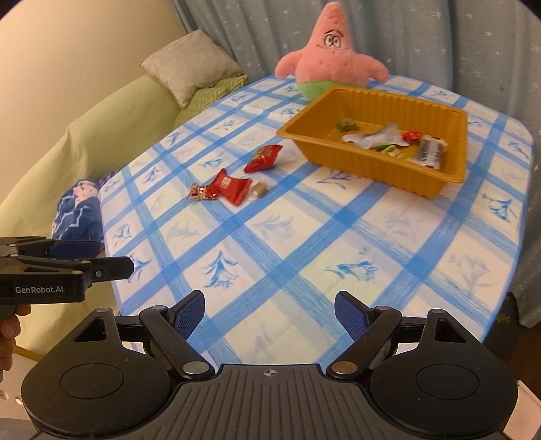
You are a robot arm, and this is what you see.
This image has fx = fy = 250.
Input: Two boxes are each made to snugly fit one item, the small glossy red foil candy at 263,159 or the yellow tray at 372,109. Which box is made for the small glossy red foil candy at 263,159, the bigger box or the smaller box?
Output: the smaller box
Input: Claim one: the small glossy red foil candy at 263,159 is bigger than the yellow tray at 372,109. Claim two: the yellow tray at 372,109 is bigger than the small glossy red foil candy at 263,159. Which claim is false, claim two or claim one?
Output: claim one
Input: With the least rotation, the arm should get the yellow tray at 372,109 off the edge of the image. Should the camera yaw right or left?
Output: left
